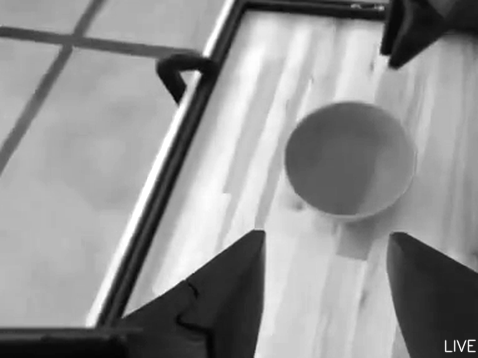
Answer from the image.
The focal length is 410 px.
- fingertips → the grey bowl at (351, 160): 41.3 cm
